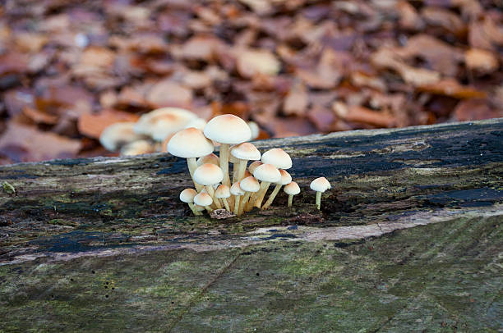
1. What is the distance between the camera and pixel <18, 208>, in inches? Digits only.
16.2
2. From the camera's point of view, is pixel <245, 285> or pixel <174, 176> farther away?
pixel <174, 176>
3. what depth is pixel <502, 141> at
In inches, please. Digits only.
17.2
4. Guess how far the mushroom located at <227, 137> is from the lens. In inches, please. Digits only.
15.0
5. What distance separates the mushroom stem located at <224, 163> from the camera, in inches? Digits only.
16.5
